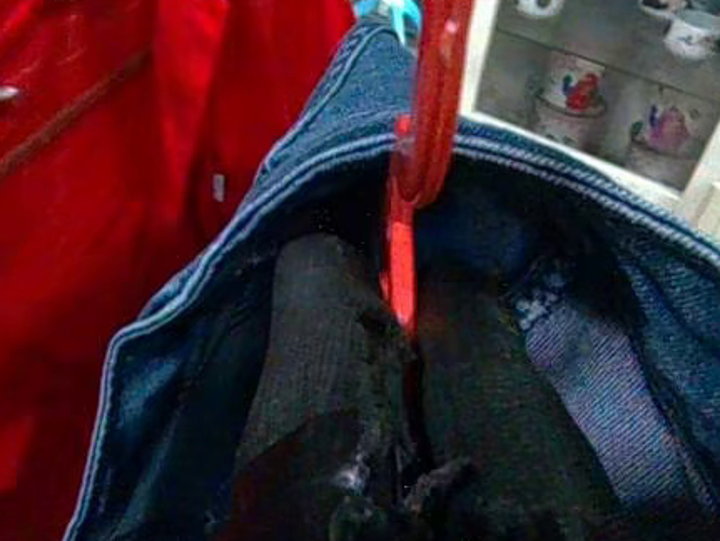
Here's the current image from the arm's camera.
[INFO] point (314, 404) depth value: 62 millimeters
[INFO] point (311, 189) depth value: 93 millimeters
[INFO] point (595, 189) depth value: 83 millimeters
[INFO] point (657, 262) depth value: 91 millimeters
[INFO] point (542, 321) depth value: 114 millimeters
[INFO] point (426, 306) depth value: 81 millimeters
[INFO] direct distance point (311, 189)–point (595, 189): 37 millimeters
